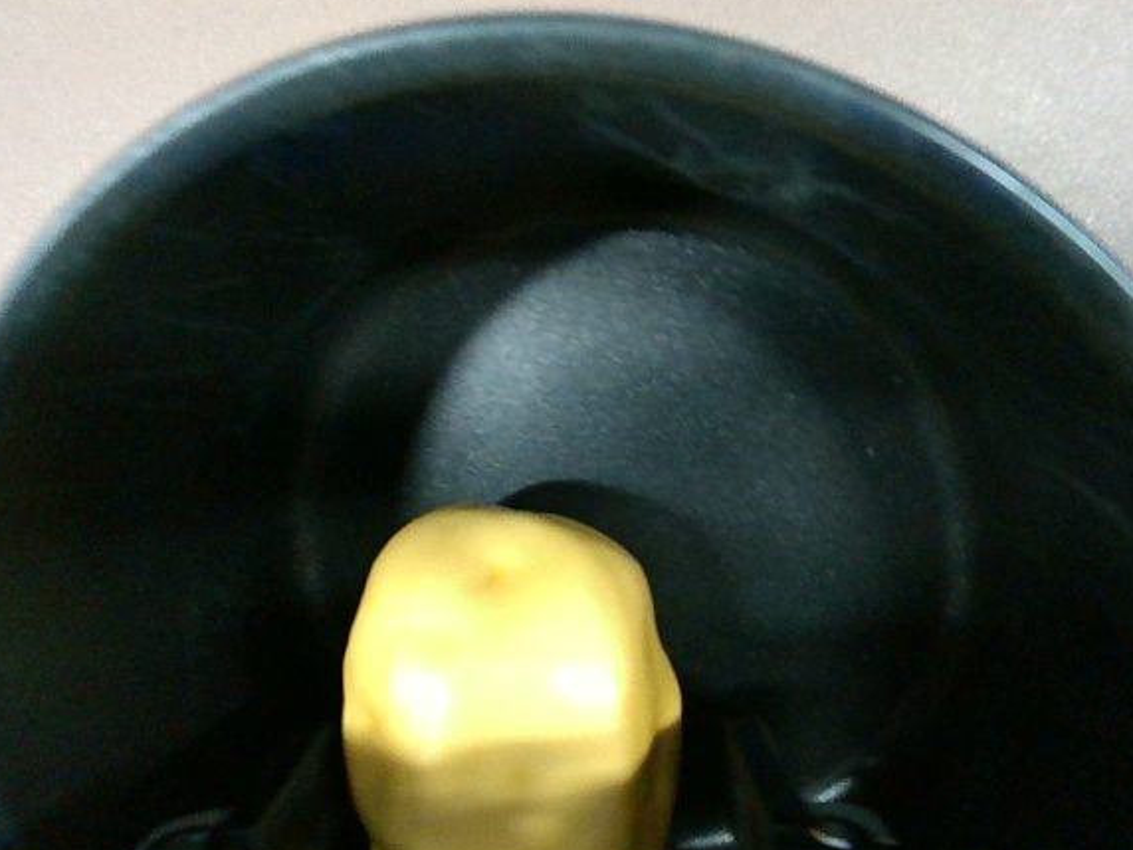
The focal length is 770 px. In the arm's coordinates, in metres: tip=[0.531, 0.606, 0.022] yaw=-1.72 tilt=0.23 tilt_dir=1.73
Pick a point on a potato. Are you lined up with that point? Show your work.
Potato: pixel (508, 720)
Where the gripper would land: (532, 743)
Gap right in the image ~ 0.006 m (as if seen from straight overhead; perspective puts the point's pixel left of the landing spot)
Gap up in the image ~ 0.025 m
Image right, in the arm's axes = (cos(yaw), sin(yaw)) = (cos(-1.72), sin(-1.72)) = (-0.149, -0.989)
Image up, in the arm's axes = (-sin(yaw), cos(yaw)) = (0.989, -0.149)
Move = gap right * image right + gap up * image up = 0.006 * (-0.149, -0.989) + 0.025 * (0.989, -0.149) = (0.024, -0.010) m
New position = tip + move = (0.531, 0.606) + (0.024, -0.010) = (0.555, 0.596) m
Distance to move = sqrt(0.024**2 + (-0.010)**2) = 0.026 m
Lined up (within 0.02 m)? 0.026 >= 0.02, so no
